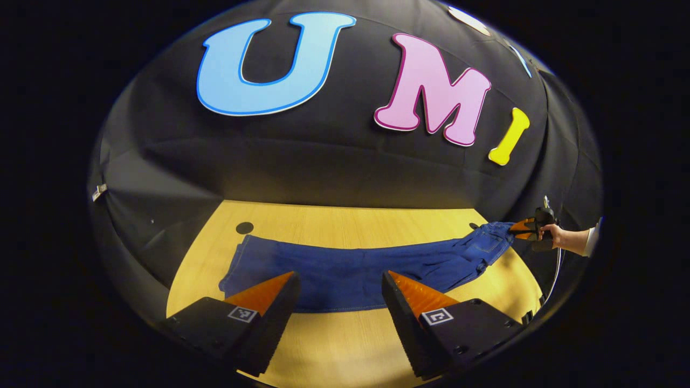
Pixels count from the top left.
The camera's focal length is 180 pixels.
**Tell me which of the point at (291, 229) and the point at (382, 109) sits nearer to the lens.
A) the point at (382, 109) B) the point at (291, 229)**
A

**In this picture, how far from the camera is the point at (358, 154)?
A) 423 millimetres B) 904 millimetres**
A

**The point at (220, 259) or the point at (321, 226): which one is nearer the camera?
A) the point at (321, 226) B) the point at (220, 259)**
B

**Answer this for the image: the point at (240, 260) closer to the camera than the point at (385, 164)?
A) Yes B) No**
A

**What's the length of the vector from the point at (240, 260) to the point at (385, 164)?
A) 472 millimetres B) 2083 millimetres C) 991 millimetres D) 224 millimetres**
A

